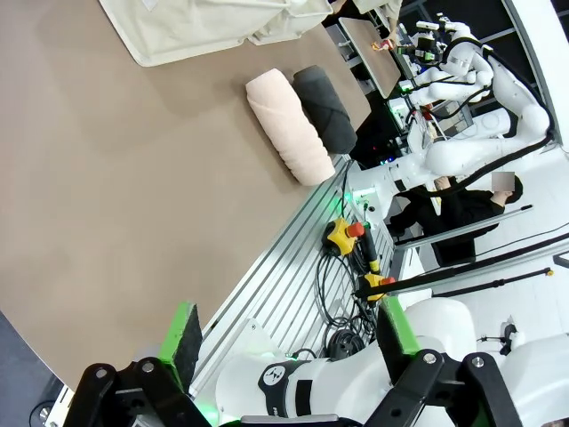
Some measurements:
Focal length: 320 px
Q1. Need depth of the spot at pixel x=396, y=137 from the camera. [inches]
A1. 76.9 in.

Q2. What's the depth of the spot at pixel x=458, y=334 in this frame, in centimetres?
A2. 32.7 cm.

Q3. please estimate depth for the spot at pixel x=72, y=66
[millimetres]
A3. 294 mm.

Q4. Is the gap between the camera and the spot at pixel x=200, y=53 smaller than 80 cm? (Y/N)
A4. Y.

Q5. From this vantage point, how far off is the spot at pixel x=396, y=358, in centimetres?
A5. 10.5 cm.

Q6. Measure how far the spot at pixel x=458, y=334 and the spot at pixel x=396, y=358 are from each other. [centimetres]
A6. 29.1 cm.

